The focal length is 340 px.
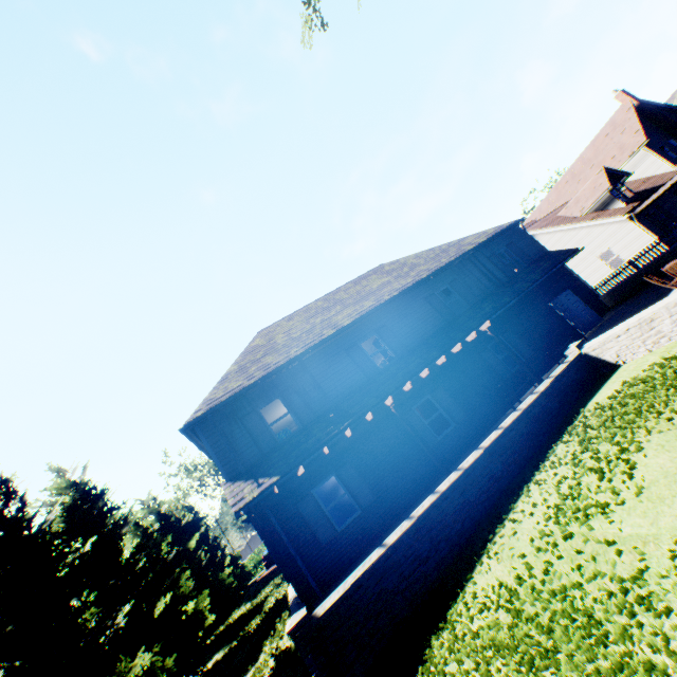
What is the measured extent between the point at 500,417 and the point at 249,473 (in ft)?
33.5

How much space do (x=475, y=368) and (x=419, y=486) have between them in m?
5.77

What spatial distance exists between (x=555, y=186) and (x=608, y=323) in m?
30.4

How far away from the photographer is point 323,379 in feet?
44.8

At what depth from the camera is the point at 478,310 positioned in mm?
15844

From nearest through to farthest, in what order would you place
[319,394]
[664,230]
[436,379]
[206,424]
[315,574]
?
[315,574]
[206,424]
[319,394]
[436,379]
[664,230]

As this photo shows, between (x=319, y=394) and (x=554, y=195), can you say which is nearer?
(x=319, y=394)

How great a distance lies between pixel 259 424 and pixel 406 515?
19.5 feet

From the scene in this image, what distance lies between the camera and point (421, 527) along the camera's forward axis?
7.05 meters

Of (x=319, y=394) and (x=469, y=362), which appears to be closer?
(x=319, y=394)

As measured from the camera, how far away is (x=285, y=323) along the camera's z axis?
63.4 ft

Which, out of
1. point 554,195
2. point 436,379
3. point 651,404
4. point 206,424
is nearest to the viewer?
point 651,404

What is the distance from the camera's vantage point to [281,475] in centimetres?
1060

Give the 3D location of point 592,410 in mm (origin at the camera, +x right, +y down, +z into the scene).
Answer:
(5775, 1645, 7684)

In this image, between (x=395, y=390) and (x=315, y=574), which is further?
(x=395, y=390)

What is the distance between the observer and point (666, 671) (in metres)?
2.84

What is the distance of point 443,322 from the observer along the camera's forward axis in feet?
52.3

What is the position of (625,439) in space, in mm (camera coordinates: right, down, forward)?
(4885, 1718, 5758)

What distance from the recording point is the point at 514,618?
4.60 m

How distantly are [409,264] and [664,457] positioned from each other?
16.6 m

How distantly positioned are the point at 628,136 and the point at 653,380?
110ft

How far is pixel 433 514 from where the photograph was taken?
721cm

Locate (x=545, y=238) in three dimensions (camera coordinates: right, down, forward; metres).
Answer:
(16.40, -7.93, 26.84)
